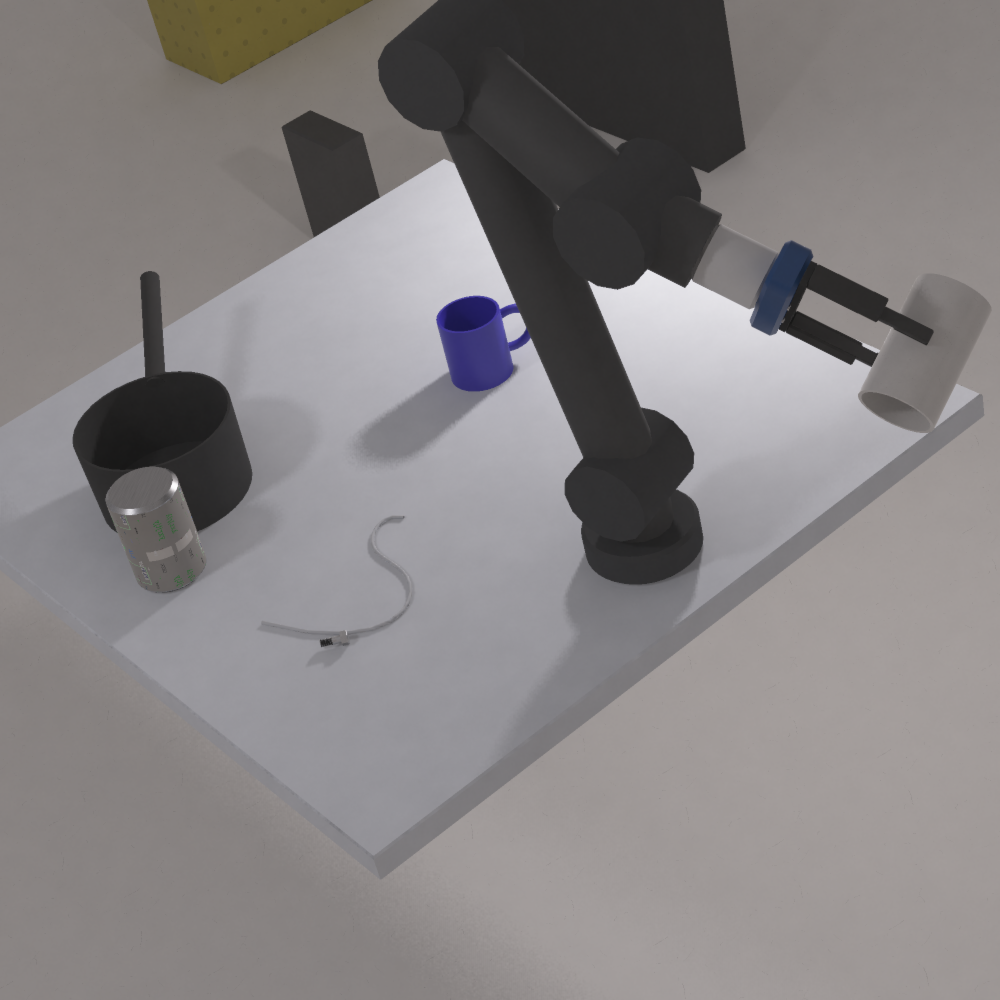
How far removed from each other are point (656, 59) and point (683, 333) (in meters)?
1.918

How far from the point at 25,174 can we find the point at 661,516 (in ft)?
10.121

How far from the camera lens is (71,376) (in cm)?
419.2

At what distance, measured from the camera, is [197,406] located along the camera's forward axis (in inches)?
94.94

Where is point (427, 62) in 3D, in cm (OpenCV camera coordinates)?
(-6.0, -36.0, 184.5)

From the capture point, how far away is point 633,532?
207.9cm

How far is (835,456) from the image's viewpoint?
2211 mm

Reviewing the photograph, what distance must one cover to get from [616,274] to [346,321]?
80.5cm

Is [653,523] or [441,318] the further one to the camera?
[441,318]

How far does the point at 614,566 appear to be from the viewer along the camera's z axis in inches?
83.10

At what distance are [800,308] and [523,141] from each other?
6.947ft

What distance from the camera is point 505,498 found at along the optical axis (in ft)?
7.428

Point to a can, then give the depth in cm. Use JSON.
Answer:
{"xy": [156, 529], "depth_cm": 220.2}

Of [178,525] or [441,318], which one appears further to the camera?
[441,318]

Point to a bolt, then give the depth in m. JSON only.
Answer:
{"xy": [336, 639], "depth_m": 2.132}

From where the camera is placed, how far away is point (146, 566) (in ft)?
7.319

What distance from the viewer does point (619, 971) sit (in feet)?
9.326

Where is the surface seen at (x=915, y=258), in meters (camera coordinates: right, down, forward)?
(0.731, -0.425, 3.942)
